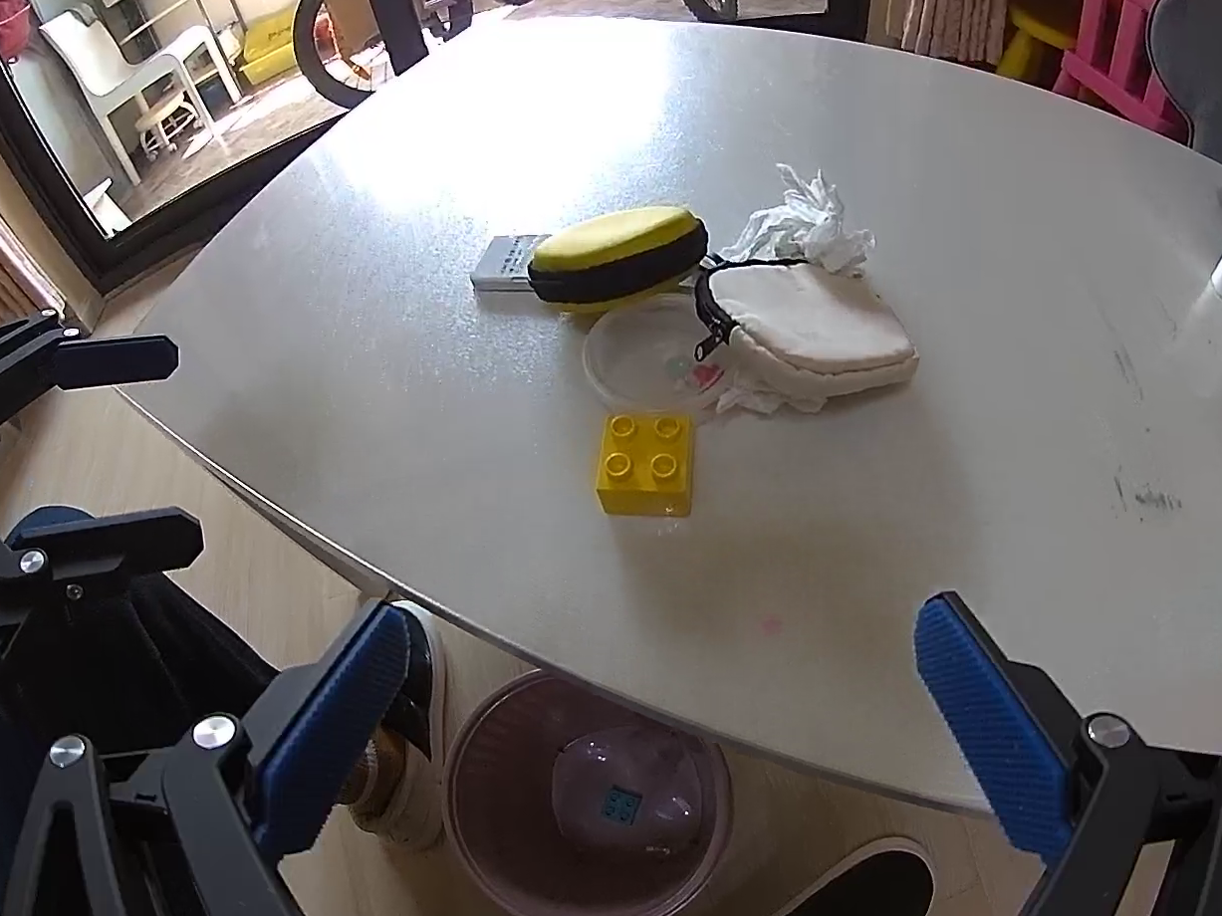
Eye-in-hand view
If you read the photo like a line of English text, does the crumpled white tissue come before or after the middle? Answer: after
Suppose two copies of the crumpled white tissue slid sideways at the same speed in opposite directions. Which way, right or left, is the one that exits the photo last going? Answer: left
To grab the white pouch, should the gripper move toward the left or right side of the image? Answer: right
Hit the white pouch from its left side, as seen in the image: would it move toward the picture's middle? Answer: no
